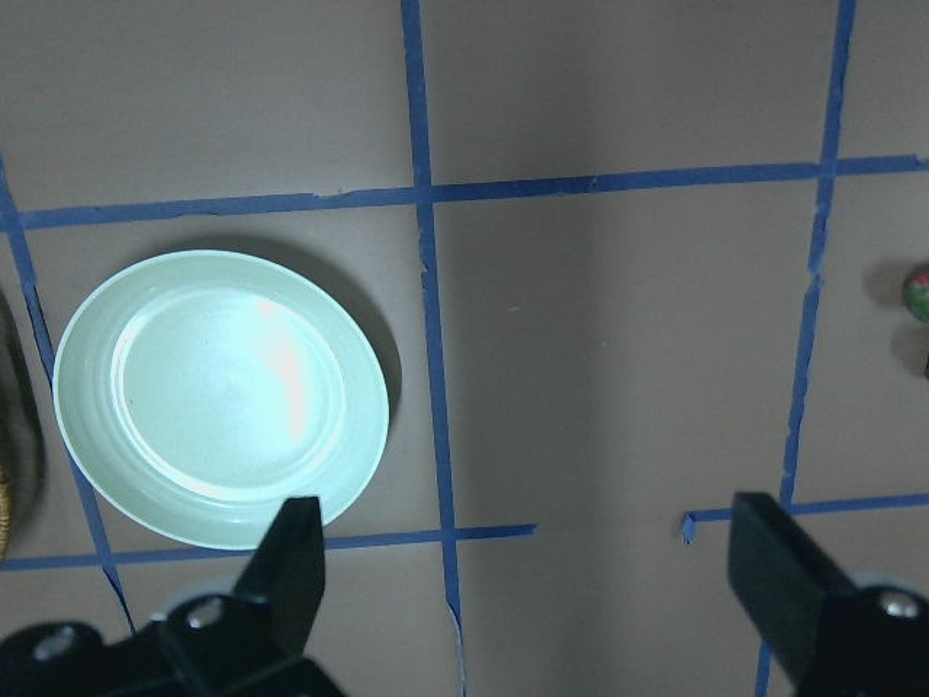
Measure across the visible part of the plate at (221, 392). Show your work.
True size ≈ 19.4 cm
Edges: (68, 448), (369, 346)
Apparent size = sqrt((369 - 68)^2 + (448 - 346)^2) = 318 px
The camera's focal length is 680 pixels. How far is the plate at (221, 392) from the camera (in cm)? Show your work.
Depth = focal length * true size / apparent size = 680 * 19.4 / 318 = 41.5 cm
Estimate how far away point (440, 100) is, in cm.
37.7
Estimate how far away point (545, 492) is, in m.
0.464
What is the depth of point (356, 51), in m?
0.366
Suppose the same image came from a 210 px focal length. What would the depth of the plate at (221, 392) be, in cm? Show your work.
Depth = focal length * true size / apparent size = 210 * 19.4 / 318 = 12.8 cm
